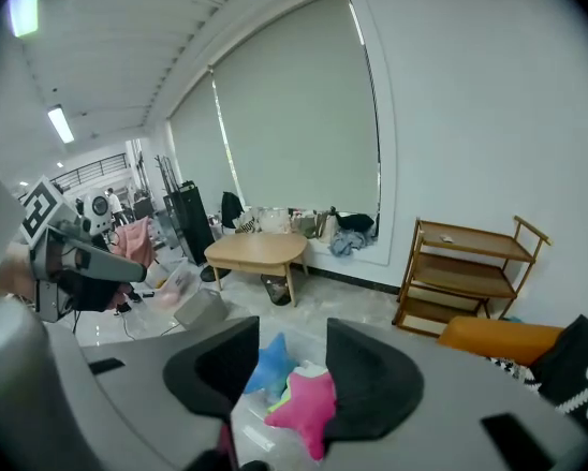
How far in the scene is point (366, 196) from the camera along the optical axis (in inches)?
48.10

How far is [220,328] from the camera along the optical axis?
0.242ft

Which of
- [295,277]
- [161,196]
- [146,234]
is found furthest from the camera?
[161,196]

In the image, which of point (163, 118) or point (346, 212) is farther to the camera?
point (163, 118)

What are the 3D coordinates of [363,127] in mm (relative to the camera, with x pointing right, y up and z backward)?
(498, 783, -1019)

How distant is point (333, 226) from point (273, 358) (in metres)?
1.049

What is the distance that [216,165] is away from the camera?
2.171 metres

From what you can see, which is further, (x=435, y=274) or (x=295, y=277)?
(x=295, y=277)

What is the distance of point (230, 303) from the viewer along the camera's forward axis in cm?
145.2

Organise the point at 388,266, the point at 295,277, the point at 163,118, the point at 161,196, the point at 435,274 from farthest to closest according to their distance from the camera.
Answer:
the point at 161,196
the point at 163,118
the point at 295,277
the point at 388,266
the point at 435,274

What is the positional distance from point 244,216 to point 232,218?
1.056 feet

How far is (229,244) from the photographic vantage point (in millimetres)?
1597

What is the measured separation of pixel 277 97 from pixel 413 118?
1163 mm

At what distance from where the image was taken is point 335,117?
109.4 cm

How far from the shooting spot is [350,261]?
1358mm

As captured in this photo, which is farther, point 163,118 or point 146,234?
point 163,118

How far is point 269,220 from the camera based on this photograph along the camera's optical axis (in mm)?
1813

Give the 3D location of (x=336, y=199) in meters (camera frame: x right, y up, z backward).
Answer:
(0.365, 0.316, -1.380)

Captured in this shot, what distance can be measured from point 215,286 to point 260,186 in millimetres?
1272

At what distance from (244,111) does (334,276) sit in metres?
1.990

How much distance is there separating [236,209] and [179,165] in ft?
6.583

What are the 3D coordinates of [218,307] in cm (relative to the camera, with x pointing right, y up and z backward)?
(-63.2, -60.0, -123.0)

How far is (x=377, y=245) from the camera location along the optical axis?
3.819ft
